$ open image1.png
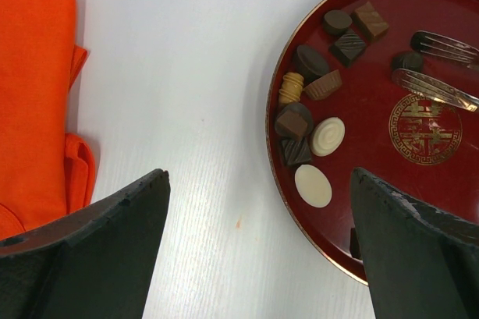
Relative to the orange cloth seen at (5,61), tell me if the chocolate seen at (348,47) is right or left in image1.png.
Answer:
right
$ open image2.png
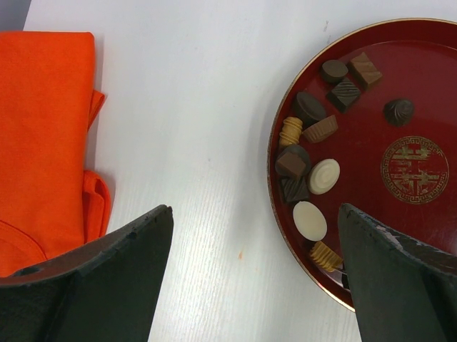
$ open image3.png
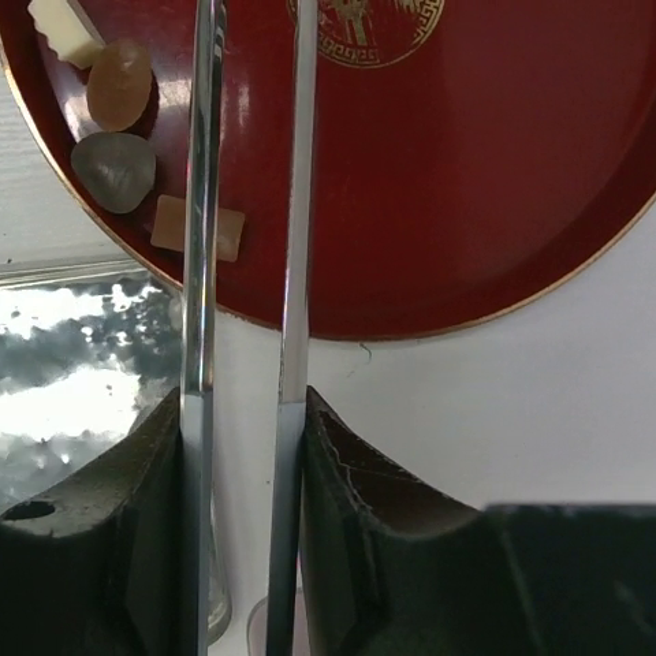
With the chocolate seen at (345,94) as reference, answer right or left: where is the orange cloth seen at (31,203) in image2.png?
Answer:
left
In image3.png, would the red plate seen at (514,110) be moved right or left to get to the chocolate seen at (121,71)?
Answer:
left
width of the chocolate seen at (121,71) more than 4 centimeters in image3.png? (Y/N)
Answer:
N
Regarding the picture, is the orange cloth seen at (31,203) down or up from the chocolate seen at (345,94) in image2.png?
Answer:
down
